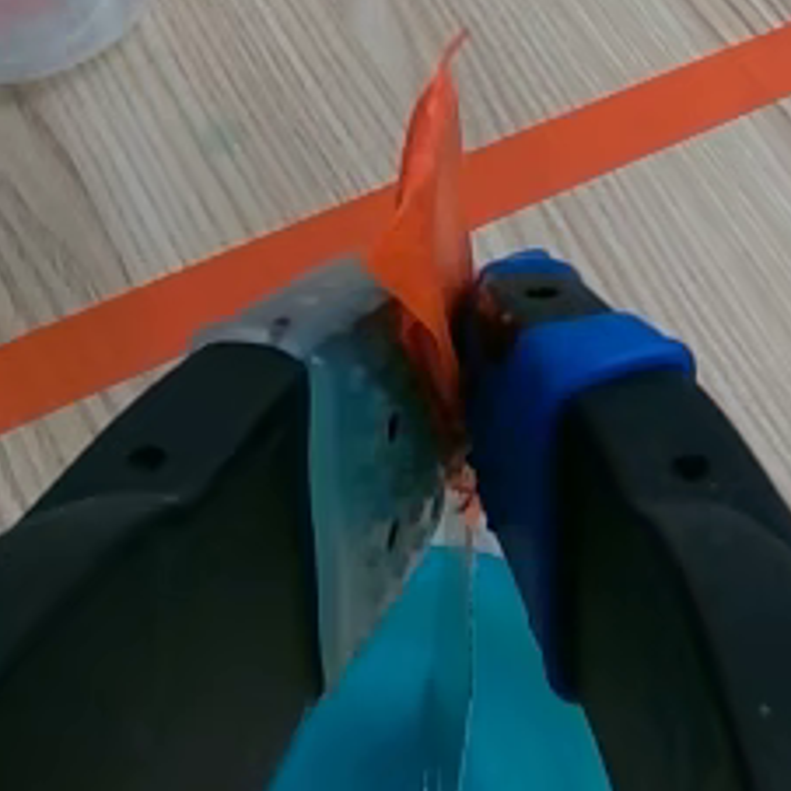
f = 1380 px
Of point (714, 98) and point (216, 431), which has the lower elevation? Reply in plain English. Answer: Of point (714, 98) and point (216, 431), point (714, 98) is lower.
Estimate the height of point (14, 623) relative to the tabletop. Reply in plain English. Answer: Relative to the tabletop, the height of point (14, 623) is 8.2 inches.
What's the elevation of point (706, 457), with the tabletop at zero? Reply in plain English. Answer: Measured up from the tabletop, point (706, 457) is at 7.8 inches.
